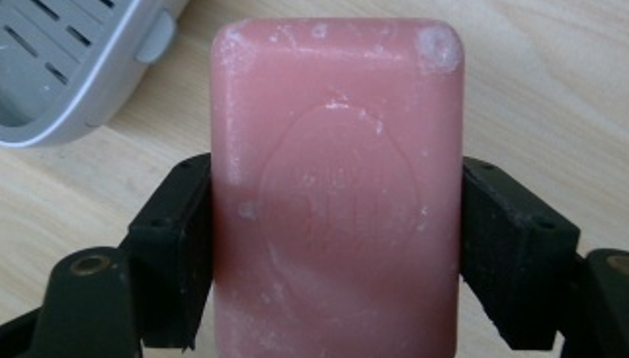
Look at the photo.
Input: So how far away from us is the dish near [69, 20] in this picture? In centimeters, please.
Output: It's about 15.6 centimeters away.
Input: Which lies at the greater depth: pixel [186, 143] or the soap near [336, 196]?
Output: Looks like pixel [186, 143].
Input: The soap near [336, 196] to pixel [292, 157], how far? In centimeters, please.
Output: Roughly 1.2 centimeters in a straight line.
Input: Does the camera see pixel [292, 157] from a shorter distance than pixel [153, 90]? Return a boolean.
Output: true
